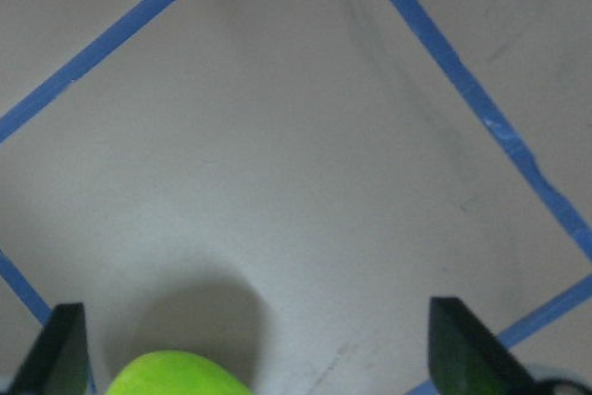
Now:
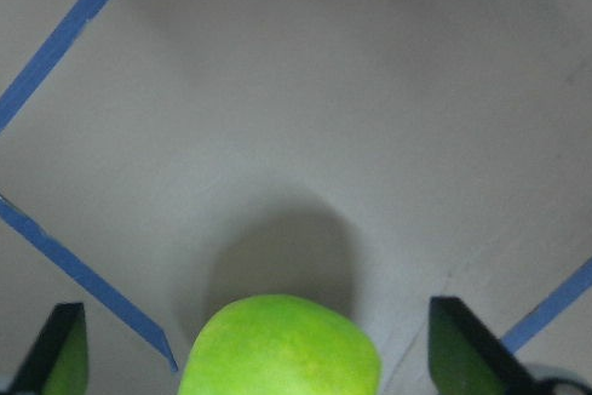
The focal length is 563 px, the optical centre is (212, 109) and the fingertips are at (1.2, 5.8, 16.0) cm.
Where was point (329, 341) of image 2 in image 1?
out of view
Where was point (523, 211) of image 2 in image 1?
[409, 307]
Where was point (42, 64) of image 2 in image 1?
[27, 109]
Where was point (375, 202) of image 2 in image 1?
[286, 280]
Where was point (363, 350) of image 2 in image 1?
out of view
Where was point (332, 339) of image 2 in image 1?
out of view
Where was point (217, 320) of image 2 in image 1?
[131, 370]
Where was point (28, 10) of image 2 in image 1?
[23, 62]
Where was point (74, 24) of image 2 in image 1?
[60, 82]
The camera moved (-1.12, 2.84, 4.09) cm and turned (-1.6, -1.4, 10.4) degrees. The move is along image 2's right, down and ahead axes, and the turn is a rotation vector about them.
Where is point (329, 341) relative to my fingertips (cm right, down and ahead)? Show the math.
Same point in image 1: out of view, so can't triangulate
Estimated depth ≈ 21.6 cm
Right of the camera = (x - centre x) * depth / focal length = (329 - 212) * 21.6 / 563 = 4.5 cm
Down from the camera = (y - centre y) * depth / focal length = (341 - 109) * 21.6 / 563 = 8.9 cm
Offset = (right, down, depth) - fingertips = (4.5, 8.9, 21.6) - (1.2, 5.8, 16.0) = (3.3, 3.1, 5.6) cm
Would closing now pinch that exact spot? no
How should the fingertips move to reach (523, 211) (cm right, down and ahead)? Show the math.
Same point in image 1: (409, 307)
Lens distortion: small
Without the rotation = (409, 307) rotated by (1.6, 1.4, -10.4) degrees = (454, 251)
Parallax in x = 454 - 523 = -69 px
Pixels from centre = 454 - 212 = 242 px
Depth = (focal length * move right - pixels from centre * move ahead) / parallax = (563 * (-1.12) - 242 * 4.09) / (-69) = (-630.56 - 989.78) / (-69) = -1620.34 / (-69) = 23.5 cm
Right of the camera = (x - centre x) * depth / focal length = (523 - 212) * 23.5 / 563 = 13.0 cm
Down from the camera = (y - centre y) * depth / focal length = (211 - 109) * 23.5 / 563 = 4.3 cm
Offset = (right, down, depth) - fingertips = (13.0, 4.3, 23.5) - (1.2, 5.8, 16.0) = (11.8, -1.5, 7.5) cm
Would closing now pinch that exact spot? no
